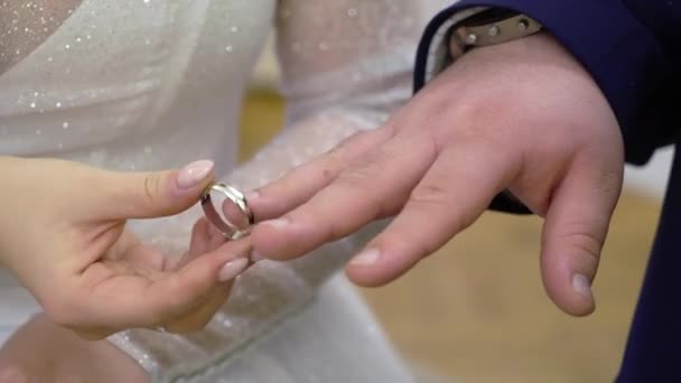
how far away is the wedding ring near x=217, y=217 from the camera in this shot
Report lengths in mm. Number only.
575

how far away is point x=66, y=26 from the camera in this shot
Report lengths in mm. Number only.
651

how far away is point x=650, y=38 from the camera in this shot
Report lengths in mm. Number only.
644

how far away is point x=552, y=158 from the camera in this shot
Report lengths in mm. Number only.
597

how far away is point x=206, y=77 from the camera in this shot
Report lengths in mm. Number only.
707

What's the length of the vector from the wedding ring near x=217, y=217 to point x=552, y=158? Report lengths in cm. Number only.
12

